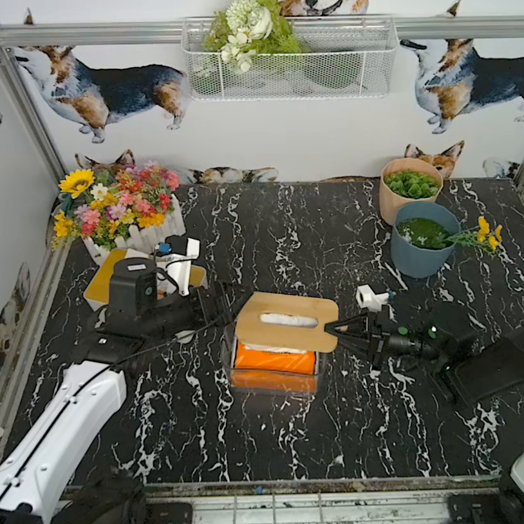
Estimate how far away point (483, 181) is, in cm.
125.7
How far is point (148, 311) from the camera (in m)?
0.65
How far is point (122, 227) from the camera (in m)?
0.99
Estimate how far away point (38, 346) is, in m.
0.97
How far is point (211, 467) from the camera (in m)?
0.82
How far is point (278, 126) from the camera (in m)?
1.15
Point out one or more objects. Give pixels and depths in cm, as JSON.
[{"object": "colourful flowers white fence planter", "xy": [121, 204], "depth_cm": 96.3}, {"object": "yellow artificial flower sprig", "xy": [479, 236], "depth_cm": 93.3}, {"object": "peach succulent pot", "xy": [402, 181], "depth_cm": 106.9}, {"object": "blue-grey flower pot", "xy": [420, 243], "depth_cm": 103.1}, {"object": "white green artificial bouquet", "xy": [249, 26], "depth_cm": 80.1}]
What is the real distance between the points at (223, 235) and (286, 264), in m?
0.17
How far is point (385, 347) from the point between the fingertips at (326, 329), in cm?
10.3
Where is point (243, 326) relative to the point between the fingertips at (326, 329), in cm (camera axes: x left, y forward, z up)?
14.0, 0.0, 0.5
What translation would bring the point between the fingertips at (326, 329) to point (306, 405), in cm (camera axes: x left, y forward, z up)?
3.0, 6.9, -15.5
